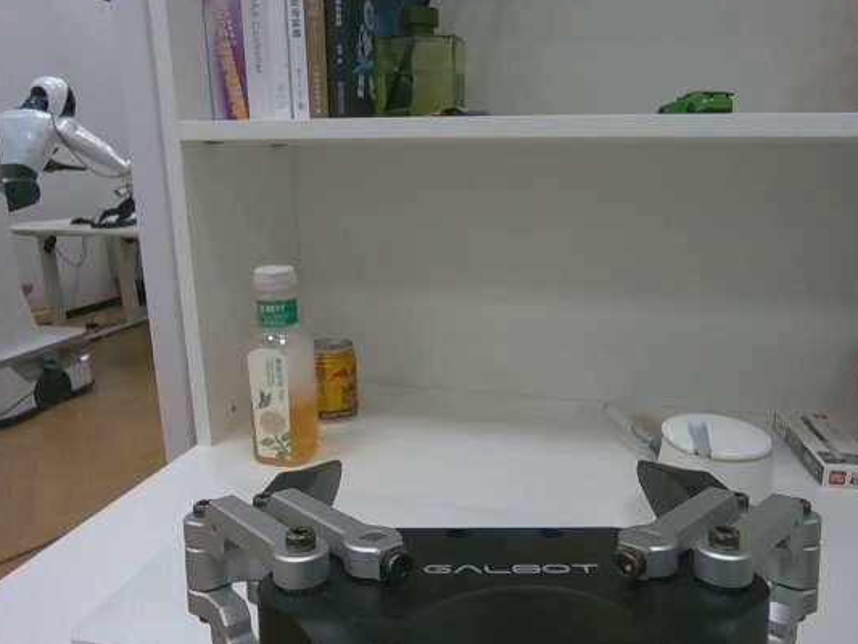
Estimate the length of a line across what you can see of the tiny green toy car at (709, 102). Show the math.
Actual span ~ 5.3 cm
Edges: (672, 102), (733, 102)
Apparent span = 733 - 672 = 61 px
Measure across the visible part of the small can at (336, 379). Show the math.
Actual span ~ 9.8 cm
Edges: (334, 339), (339, 419)
Apparent span = sqrt((339 - 334)**2 + (419 - 339)**2) = 80 px
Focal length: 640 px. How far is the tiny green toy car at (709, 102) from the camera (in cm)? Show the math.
Distance from the camera = focal length * actual span / apparent span = 640 * 5.3 / 61 = 55.6 cm
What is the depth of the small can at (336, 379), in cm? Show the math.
Distance from the camera = focal length * actual span / apparent span = 640 * 9.8 / 80 = 78.4 cm
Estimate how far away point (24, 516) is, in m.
1.94
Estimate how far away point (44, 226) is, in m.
3.29
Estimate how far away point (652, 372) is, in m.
0.81
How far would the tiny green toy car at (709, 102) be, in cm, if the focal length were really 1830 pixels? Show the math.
Distance from the camera = focal length * actual span / apparent span = 1830 * 5.3 / 61 = 159.0 cm
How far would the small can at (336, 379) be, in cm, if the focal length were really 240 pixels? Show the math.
Distance from the camera = focal length * actual span / apparent span = 240 * 9.8 / 80 = 29.4 cm
